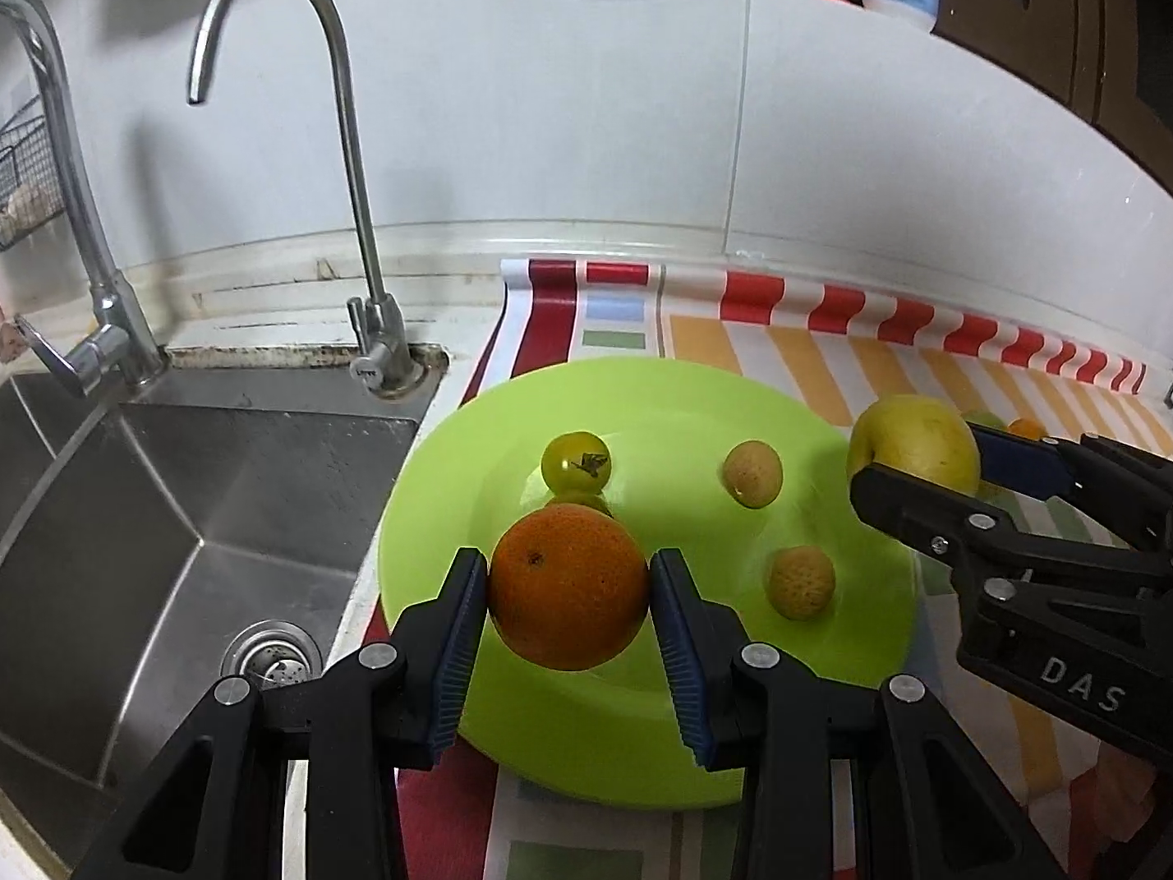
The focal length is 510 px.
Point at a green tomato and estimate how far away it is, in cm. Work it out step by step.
Position in the image: (576, 463)
Endpoints: (540, 464), (610, 462)
Size in the image = √((610 − 540)² + (464 − 462)²) = 70 px
Real size ≈ 2.9 cm
Depth = focal length × real size ÷ size in the image = 510 × 2.9 ÷ 70 = 21.1 cm
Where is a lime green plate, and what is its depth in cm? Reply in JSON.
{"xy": [656, 401], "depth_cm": 26.0}
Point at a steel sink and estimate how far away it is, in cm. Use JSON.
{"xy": [163, 499], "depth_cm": 38.6}
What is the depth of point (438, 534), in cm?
19.2
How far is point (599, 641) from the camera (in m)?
0.106
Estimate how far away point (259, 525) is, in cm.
40.2
